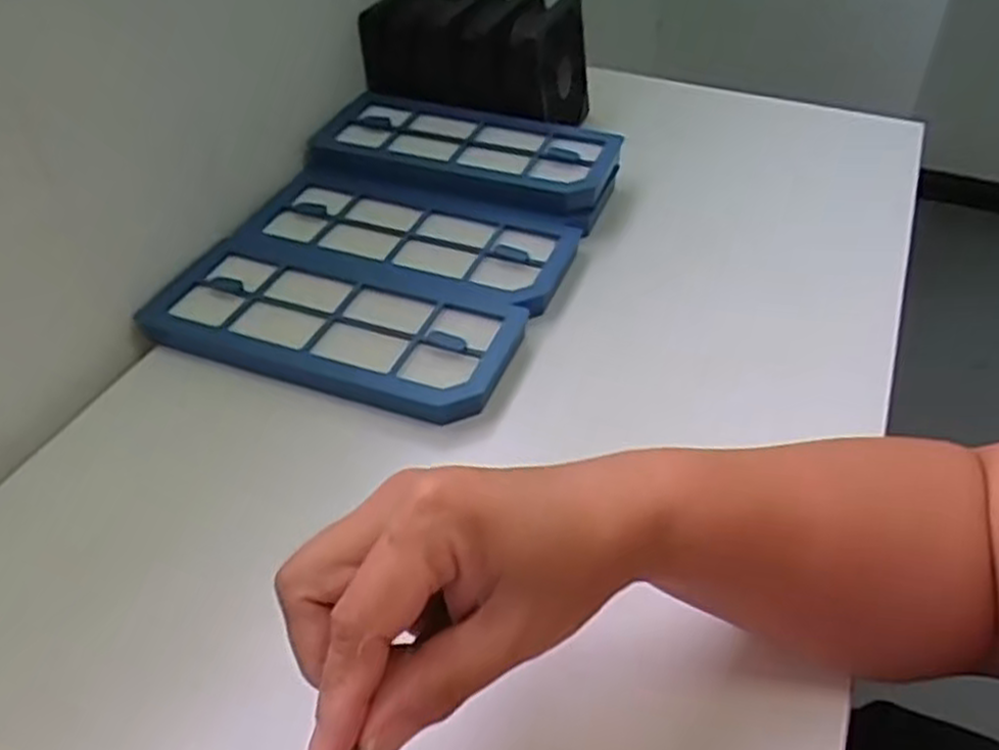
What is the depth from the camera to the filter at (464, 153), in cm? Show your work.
Edge pixels: (319, 129), (613, 178)
True size across the line of sight ≈ 21.2 cm
Size in pixels = √((613 − 319)² + (178 − 129)²) = 298 px
Focal length ≈ 810 px
Depth = focal length × true size / size in pixels = 810 × 21.2 / 298 = 57.6 cm
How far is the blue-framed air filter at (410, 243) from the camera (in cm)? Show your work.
Edge pixels: (273, 196), (565, 272)
True size across the line of sight ≈ 19.5 cm
Size in pixels = √((565 − 273)² + (272 − 196)²) = 302 px
Depth = focal length × true size / size in pixels = 810 × 19.5 / 302 = 52.3 cm
